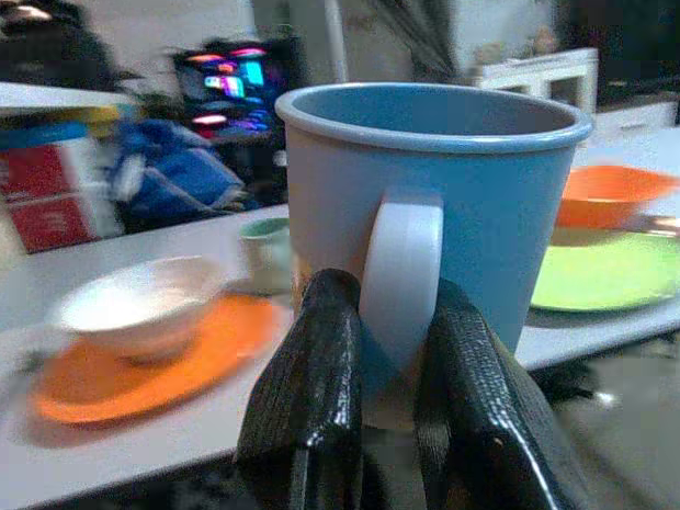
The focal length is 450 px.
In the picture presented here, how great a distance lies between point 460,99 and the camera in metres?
0.150

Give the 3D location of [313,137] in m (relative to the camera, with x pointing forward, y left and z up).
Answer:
(0.100, 0.006, 0.026)

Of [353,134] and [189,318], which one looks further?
[189,318]

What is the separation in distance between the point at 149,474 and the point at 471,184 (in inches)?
12.10

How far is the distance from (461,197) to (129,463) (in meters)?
0.319

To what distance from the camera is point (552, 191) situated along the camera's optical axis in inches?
4.08

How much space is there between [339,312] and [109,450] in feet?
1.083

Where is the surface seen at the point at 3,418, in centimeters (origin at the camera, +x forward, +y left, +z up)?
(38.9, 29.2, -14.2)

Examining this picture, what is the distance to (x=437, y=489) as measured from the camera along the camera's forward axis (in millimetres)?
63

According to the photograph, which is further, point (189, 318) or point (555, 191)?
point (189, 318)

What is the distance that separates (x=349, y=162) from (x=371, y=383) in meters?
0.045

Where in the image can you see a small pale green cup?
(265, 253)

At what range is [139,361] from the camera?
413mm

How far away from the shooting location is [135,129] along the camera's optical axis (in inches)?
38.38

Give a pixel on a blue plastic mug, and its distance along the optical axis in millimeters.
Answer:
[437, 199], 89 millimeters

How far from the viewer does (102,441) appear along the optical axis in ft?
1.101

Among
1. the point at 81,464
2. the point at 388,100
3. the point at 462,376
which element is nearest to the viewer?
the point at 462,376

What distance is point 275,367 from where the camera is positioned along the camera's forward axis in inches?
2.65

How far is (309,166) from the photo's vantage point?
0.341ft
